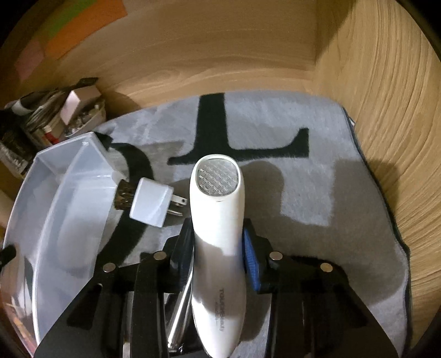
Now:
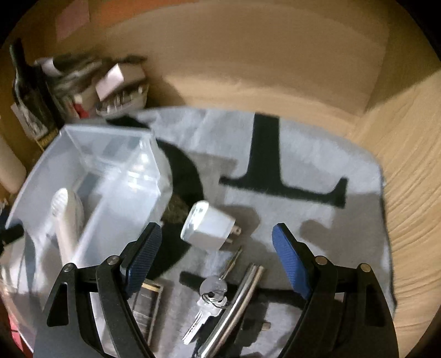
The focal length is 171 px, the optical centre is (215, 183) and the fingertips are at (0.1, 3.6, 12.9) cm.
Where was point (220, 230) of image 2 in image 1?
[159, 202]
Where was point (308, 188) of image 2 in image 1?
[261, 146]
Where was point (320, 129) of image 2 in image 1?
[270, 91]
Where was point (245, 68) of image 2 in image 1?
[183, 59]
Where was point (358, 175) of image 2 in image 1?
[319, 121]
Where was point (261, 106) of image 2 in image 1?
[206, 88]
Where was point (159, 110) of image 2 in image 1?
[115, 119]
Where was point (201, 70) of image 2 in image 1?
[145, 73]
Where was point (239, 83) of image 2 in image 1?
[181, 74]
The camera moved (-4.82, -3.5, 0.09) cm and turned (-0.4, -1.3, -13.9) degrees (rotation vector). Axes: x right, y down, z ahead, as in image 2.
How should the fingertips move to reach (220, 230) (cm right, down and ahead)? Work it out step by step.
In image 1: (159, 202)
Lens distortion: small
With the camera's turn undone = (159, 202) rotated by (0.4, 1.3, 13.9) degrees = (161, 187)
Disparity in x = 161 - 220 = -59 px
Pixels from centre = 161 - 215 = -54 px
Depth = (focal length * move right - pixels from centre * move ahead) / disparity = (171 * (-4.82) - (-54) * 0.09) / (-59) = (-824.22 - (-4.86)) / (-59) = -819.36 / (-59) = 13.9 cm
Right of the camera = (x - centre x) * depth / focal length = (220 - 215) * 13.9 / 171 = 0.4 cm
Down from the camera = (y - centre y) * depth / focal length = (230 - 183) * 13.9 / 171 = 3.8 cm
From the fingertips = (right, down, depth) - fingertips = (0.4, 3.8, 13.9) - (0.1, 3.6, 12.9) = (0.3, 0.2, 1.0) cm
Between the fingers? maybe
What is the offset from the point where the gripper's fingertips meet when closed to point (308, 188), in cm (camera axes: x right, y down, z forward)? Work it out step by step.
In image 1: (261, 146)
Lens distortion: too large to triangulate
Estimated depth: about 18.5 cm
Right of the camera: about 11.2 cm
Down from the camera: about 0.6 cm
From the fingertips = (right, down, depth) - fingertips = (11.2, 0.6, 18.5) - (0.1, 3.6, 12.9) = (11.1, -3.0, 5.6) cm
Between the fingers? no
